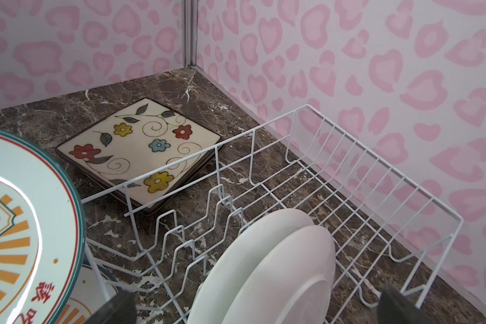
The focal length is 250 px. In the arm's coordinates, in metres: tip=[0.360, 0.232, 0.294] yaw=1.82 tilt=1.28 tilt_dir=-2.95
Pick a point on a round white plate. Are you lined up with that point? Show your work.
Round white plate: pixel (278, 224)
Spot straight below the gripper: below the image
Error right in the image: about 0.040 m
Error up in the image: about 0.105 m
Image right, in the arm's axes = (cos(yaw), sin(yaw)) = (cos(1.82), sin(1.82)) = (-0.247, 0.969)
Image up, in the arm's axes = (-sin(yaw), cos(yaw)) = (-0.969, -0.247)
Move = error right * image right + error up * image up = 0.040 * (-0.247, 0.969) + 0.105 * (-0.969, -0.247) = (-0.112, 0.013) m
Goal = tip + move = (0.360, 0.232) + (-0.112, 0.013) = (0.248, 0.245) m
Length of the move = sqrt((-0.112)^2 + 0.013^2) = 0.113 m
Lined up (within 0.02 m)? 0.113 >= 0.02, so no
